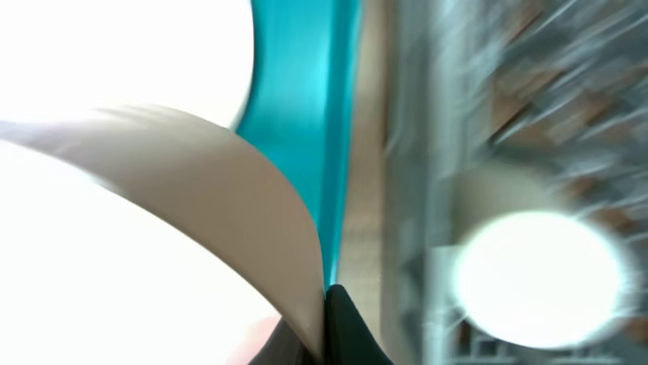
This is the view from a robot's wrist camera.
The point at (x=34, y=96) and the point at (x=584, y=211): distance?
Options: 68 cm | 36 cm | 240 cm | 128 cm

36 cm

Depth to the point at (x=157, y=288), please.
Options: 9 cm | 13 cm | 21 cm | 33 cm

13 cm

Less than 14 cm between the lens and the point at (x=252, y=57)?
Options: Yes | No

No

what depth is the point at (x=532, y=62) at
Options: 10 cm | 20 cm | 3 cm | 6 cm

20 cm

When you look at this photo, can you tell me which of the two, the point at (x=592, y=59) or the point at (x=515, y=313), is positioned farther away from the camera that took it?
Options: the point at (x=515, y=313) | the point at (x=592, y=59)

the point at (x=592, y=59)

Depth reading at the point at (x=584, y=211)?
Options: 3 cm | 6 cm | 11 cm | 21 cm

21 cm

